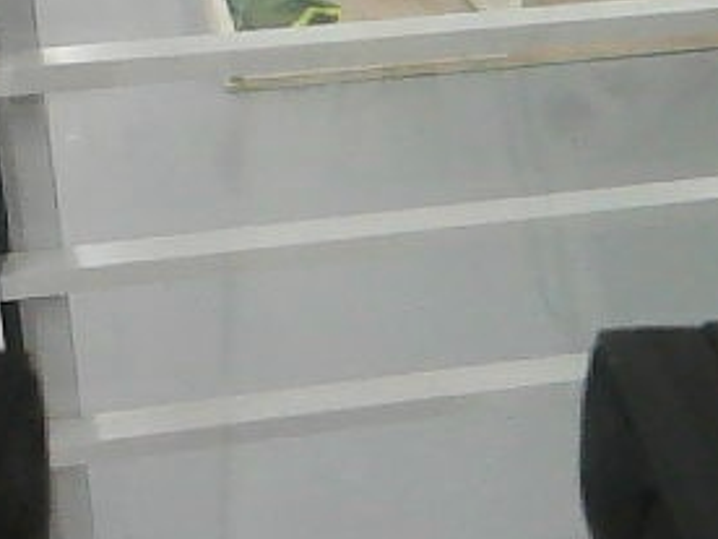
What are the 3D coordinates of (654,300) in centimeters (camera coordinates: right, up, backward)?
(9.5, -1.0, -42.3)

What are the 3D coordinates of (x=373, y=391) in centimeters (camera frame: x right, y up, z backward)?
(0.4, -3.9, -42.3)

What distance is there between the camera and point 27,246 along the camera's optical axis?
37.6 cm

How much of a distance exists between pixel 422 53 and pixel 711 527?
13.05 inches

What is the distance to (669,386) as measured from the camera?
0.104 metres

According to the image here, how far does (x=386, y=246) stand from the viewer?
39.7 centimetres

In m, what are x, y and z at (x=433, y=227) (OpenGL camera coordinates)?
(0.023, 0.013, -0.397)

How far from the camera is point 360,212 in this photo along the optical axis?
391 millimetres

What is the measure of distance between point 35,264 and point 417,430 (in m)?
0.141

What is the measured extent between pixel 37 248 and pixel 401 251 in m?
0.111

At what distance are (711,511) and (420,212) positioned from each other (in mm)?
304

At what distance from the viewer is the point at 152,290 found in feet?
1.275

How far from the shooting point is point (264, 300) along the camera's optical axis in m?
0.396

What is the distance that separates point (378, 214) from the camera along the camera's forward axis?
1.282 feet

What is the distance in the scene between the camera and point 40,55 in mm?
356

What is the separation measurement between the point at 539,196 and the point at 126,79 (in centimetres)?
14.1

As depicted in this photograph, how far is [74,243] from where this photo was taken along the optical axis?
37.6 cm
